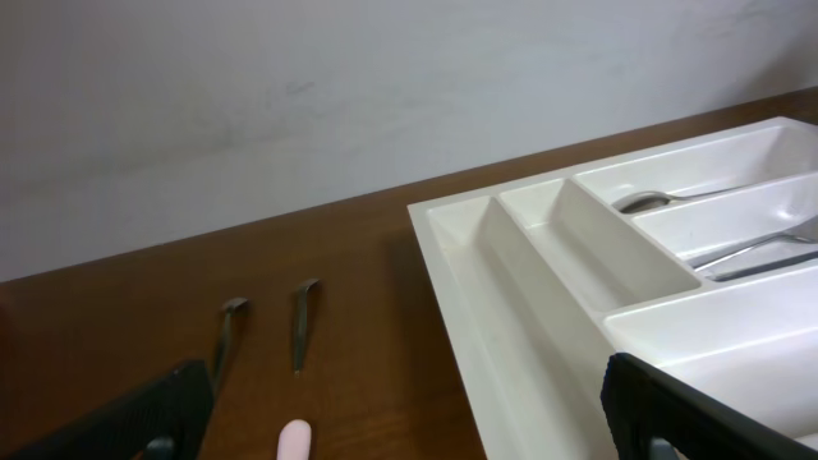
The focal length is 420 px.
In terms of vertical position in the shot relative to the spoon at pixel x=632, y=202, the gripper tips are further down.
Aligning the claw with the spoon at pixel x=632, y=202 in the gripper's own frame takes 24 cm to the right and 10 cm down.
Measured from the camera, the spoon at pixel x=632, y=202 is 45 cm away.
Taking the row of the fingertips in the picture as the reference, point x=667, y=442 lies below it.
